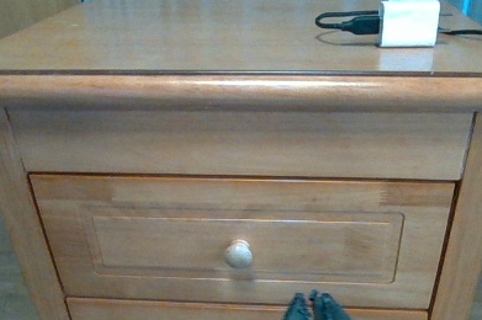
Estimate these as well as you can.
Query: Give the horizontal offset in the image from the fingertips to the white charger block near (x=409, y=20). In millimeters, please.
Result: 116 millimeters right
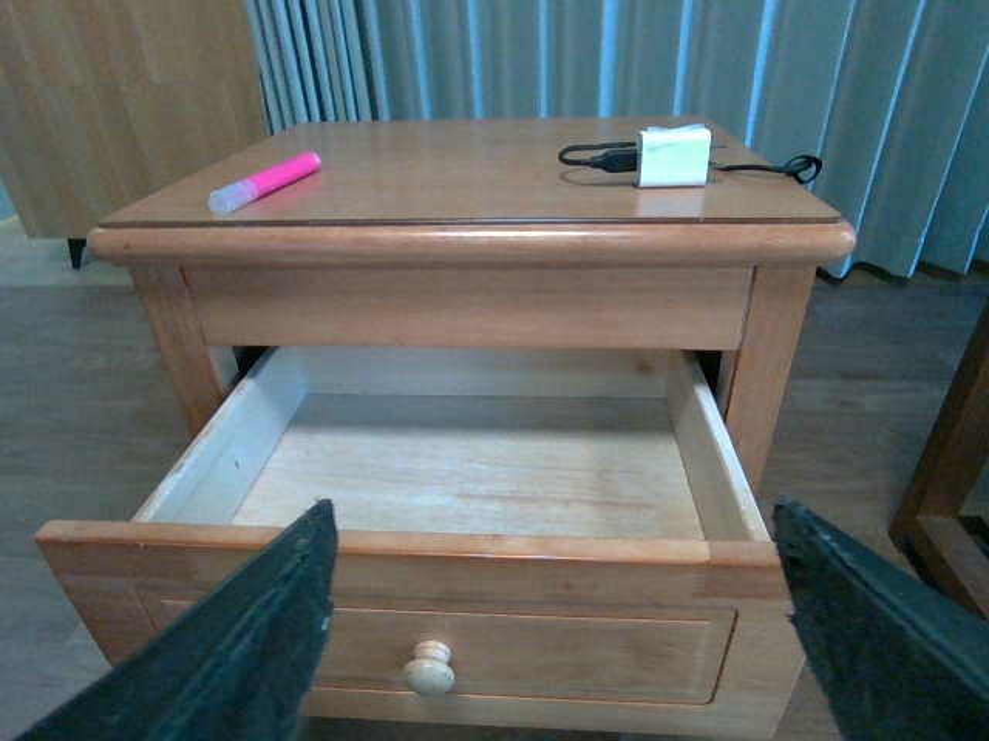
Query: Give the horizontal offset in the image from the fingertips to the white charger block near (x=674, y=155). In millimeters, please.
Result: 114 millimeters right
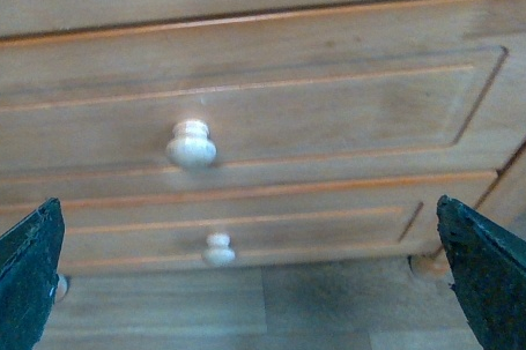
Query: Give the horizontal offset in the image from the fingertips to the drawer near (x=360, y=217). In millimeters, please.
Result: 103 millimeters right
